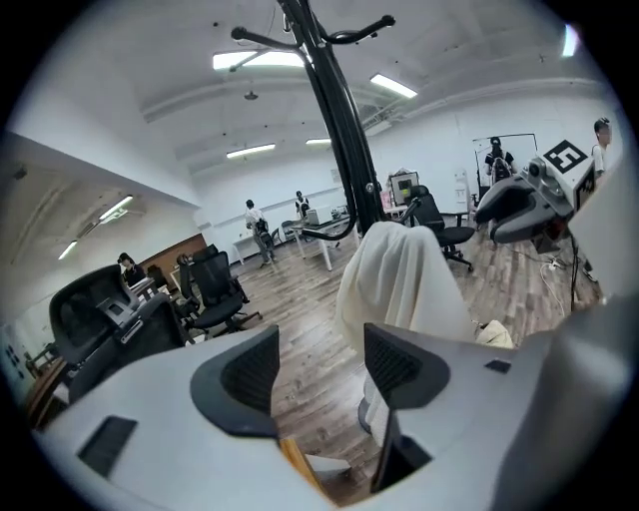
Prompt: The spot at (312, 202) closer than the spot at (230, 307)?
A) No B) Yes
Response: A

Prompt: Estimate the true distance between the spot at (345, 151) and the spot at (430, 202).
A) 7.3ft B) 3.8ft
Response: A

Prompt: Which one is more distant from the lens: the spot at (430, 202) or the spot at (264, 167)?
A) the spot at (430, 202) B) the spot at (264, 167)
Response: B

